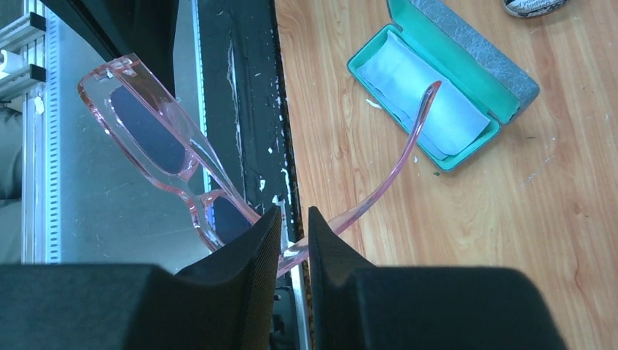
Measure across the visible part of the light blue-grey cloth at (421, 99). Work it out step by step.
True size ≈ 14.0 cm
Endpoints: (374, 55), (469, 145)
Apparent size = √((469 - 374)² + (145 - 55)²) = 131 px
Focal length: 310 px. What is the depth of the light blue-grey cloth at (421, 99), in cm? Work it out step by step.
Distance = focal length × true size / apparent size = 310 × 14.0 / 131 = 33.1 cm
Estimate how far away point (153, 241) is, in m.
0.46
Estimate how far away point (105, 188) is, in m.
0.51
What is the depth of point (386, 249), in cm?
33.0
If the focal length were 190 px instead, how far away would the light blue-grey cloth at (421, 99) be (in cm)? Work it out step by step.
Distance = focal length × true size / apparent size = 190 × 14.0 / 131 = 20.3 cm
